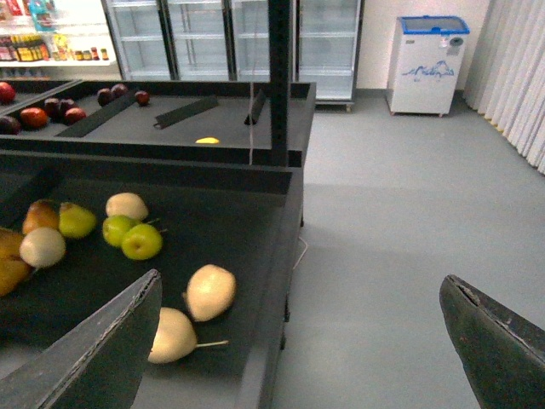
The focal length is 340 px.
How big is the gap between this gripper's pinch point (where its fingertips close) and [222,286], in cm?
50.9

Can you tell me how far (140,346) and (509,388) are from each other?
0.088 metres

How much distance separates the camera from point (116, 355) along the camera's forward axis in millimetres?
76

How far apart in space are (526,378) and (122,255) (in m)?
0.769

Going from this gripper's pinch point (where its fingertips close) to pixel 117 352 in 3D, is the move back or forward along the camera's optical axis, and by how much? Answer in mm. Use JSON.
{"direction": "back", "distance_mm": 24}

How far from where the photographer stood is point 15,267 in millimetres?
656

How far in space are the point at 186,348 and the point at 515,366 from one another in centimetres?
51.6

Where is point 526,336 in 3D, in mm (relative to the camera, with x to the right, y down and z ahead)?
(54, 28, 72)

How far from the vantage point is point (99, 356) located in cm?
7.0

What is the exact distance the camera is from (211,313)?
0.567 metres

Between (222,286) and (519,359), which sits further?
(222,286)

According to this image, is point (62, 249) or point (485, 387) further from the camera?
point (62, 249)

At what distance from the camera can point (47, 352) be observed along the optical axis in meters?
0.068

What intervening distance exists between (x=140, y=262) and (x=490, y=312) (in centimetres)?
71.9

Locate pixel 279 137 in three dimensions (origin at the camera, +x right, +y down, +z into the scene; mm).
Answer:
(18, -180, 860)

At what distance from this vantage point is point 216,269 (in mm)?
616

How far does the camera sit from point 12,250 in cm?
67.0

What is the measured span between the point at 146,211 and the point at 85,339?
79.4 centimetres

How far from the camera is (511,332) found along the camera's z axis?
74mm

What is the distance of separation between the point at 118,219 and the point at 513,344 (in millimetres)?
761

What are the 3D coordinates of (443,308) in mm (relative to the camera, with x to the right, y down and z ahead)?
(51, 30, 100)

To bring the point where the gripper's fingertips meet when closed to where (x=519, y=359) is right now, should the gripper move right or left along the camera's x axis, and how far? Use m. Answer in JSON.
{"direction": "right", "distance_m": 0.045}

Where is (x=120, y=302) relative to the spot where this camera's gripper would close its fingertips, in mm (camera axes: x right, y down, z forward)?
(-45, 0, -18)

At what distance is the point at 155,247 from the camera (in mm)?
704
